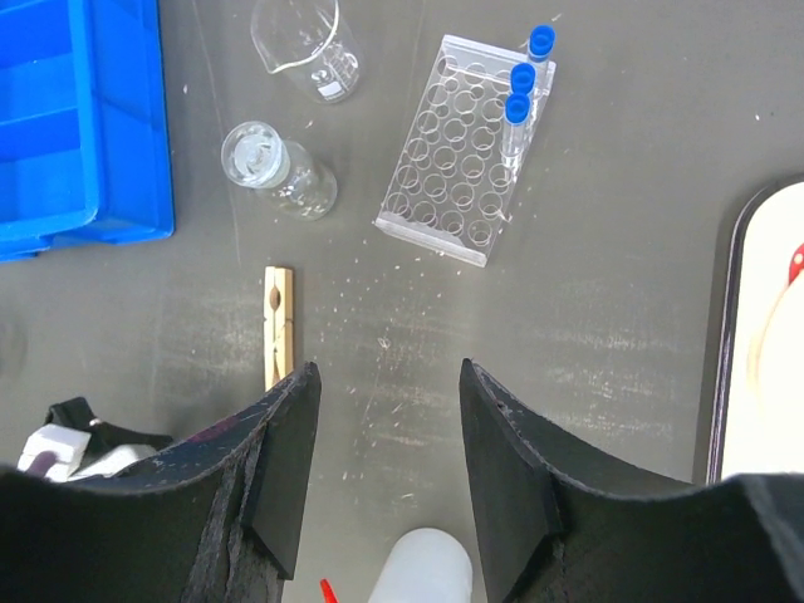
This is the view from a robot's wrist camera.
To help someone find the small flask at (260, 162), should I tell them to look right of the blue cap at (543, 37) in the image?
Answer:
no
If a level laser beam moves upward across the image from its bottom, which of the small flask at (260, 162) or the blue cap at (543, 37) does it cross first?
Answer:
the small flask
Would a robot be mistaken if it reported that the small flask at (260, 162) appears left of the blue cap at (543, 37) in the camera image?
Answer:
no
